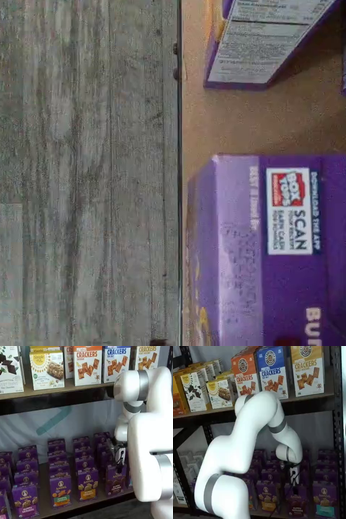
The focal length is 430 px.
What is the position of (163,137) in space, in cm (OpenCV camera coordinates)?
(-0.8, -3.2, 39.6)

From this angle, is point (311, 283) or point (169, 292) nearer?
point (311, 283)

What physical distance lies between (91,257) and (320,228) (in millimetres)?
298

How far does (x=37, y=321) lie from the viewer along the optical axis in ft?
1.267

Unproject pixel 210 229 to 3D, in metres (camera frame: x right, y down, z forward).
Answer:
(0.012, 0.018, 0.137)

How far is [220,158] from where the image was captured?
125mm

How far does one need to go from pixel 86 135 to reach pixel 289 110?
0.179 m

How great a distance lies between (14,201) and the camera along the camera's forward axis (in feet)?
1.283

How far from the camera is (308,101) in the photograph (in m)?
0.326

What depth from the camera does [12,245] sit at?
15.32 inches

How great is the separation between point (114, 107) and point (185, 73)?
0.306 ft

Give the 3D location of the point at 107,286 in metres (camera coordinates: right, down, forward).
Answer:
(-0.057, 0.100, 0.388)

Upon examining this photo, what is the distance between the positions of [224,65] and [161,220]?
6.65 inches

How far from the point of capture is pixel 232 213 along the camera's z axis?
0.122 m

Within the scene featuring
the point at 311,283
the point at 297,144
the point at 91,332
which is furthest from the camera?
the point at 91,332

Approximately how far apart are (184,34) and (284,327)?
0.858ft

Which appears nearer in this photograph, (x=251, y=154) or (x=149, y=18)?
(x=251, y=154)

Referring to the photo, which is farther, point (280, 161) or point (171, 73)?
point (171, 73)

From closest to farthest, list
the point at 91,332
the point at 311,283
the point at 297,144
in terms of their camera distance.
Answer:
the point at 311,283
the point at 297,144
the point at 91,332

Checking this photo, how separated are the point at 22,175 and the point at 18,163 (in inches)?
0.42

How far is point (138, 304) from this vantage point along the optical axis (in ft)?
1.273

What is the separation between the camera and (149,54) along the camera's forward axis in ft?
1.311

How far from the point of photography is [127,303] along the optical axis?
1.273 feet
